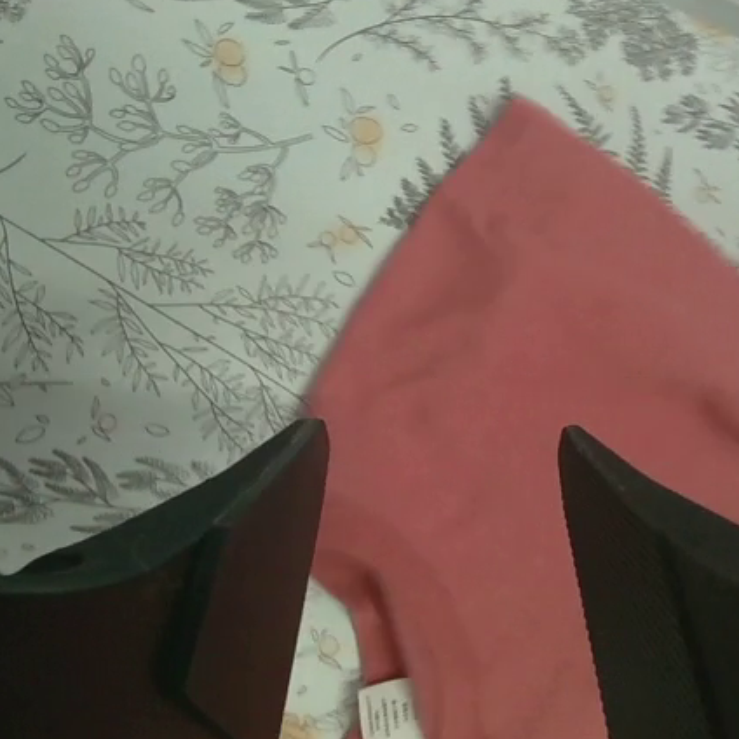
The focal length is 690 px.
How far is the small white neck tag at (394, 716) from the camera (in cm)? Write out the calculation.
Physical span ≈ 2.4 cm
Endpoints: (359, 725), (415, 711)
Span in the image = √((415 − 359)² + (725 − 711)²) = 58 px
Depth = focal length × physical span ÷ span in the image = 690 × 2.4 ÷ 58 = 28.6 cm
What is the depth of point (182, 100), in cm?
24.7
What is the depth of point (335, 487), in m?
0.268
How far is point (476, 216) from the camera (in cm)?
29.5
